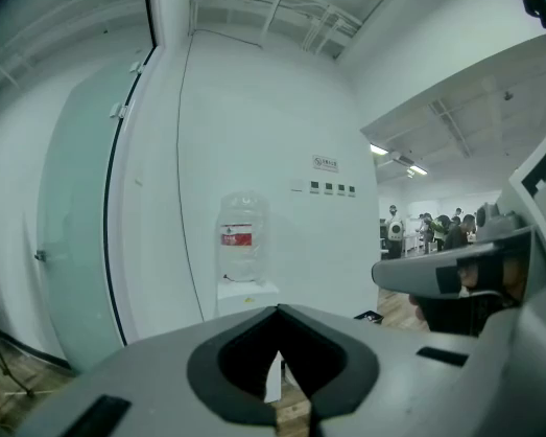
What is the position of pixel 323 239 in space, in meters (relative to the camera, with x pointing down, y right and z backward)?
(0.164, 0.387, -1.172)

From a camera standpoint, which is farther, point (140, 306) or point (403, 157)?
point (403, 157)

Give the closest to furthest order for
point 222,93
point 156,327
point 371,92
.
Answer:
point 156,327 → point 222,93 → point 371,92

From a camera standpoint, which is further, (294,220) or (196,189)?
(294,220)

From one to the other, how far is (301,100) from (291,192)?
86.4cm

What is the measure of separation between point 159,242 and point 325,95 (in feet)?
6.119

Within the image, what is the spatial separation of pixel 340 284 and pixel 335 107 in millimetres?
1708

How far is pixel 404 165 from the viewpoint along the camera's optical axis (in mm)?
3922

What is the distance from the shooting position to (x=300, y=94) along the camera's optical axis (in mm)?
1201

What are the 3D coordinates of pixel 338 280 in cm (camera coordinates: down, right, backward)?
(52.4, 55.6, -121.0)

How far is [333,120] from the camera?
4.323ft

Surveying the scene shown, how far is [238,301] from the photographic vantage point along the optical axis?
2.118ft

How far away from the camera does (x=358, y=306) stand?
1287 millimetres

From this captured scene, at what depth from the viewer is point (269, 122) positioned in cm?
107.2

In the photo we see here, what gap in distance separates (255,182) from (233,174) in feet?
0.487

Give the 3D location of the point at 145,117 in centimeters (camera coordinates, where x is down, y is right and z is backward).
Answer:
(-59.9, -74.5, -69.5)

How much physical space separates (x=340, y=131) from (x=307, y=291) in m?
1.462

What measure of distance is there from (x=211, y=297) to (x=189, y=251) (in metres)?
0.305

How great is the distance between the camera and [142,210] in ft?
2.453

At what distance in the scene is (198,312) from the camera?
809mm

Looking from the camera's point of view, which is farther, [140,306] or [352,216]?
[352,216]

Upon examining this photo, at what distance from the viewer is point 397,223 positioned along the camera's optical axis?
3243mm

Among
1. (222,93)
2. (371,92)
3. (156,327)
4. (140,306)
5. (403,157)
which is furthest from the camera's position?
(403,157)
